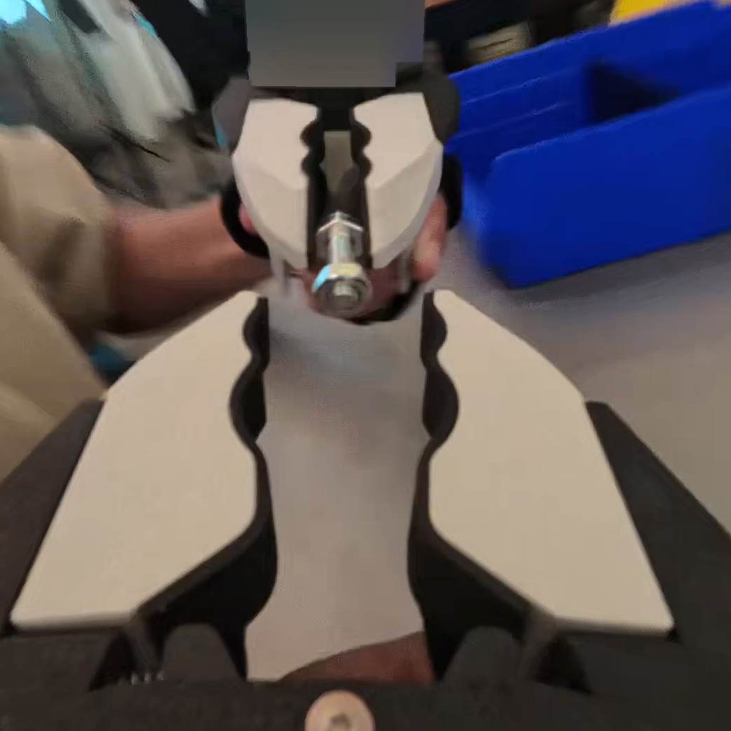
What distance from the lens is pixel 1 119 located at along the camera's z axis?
3573mm

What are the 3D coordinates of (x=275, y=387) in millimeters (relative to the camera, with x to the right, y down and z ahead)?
(-62, 13, 375)

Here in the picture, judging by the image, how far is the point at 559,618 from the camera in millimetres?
64

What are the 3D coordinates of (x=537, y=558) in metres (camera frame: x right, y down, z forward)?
(0.020, 0.023, 0.070)

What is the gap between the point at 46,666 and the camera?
5.8 cm

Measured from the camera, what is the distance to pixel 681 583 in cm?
6.8

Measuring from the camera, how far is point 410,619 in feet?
0.78

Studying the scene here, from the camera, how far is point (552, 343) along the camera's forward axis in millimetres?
344

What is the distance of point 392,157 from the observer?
0.559 feet

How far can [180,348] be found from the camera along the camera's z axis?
0.341 feet

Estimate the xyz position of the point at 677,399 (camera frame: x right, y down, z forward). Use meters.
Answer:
(0.156, 0.016, 0.291)

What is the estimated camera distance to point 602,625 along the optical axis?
2.51 inches
